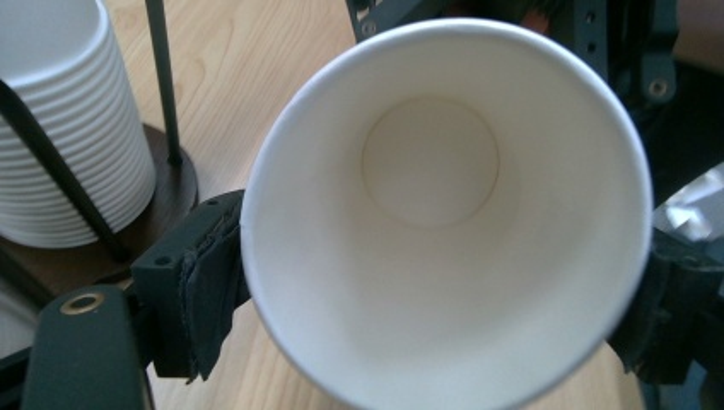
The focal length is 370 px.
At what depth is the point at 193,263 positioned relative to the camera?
0.067 m

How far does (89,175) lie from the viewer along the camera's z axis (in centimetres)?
15.2

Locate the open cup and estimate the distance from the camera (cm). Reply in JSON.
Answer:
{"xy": [431, 212], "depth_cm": 12.0}

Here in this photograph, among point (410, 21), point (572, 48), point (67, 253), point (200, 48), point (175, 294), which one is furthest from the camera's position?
point (200, 48)

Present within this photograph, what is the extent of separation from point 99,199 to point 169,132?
5.2cm

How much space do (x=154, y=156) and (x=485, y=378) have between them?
21.6 cm

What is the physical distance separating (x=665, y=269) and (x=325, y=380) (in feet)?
0.211

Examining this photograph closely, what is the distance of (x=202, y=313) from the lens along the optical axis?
7.0 cm

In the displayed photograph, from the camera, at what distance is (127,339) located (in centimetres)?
5.4

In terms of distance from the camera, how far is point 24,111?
10.4 centimetres

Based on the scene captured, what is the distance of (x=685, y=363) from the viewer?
67 millimetres

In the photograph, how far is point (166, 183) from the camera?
21.0cm

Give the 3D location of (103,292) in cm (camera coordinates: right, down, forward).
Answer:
(-4.4, 1.5, 6.3)

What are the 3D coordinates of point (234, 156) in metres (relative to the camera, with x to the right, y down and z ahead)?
(-0.085, -0.032, 0.249)

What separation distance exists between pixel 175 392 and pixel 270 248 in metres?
0.137

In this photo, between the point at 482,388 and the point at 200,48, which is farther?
the point at 200,48

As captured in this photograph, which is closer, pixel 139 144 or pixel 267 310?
pixel 267 310

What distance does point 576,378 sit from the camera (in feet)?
0.728
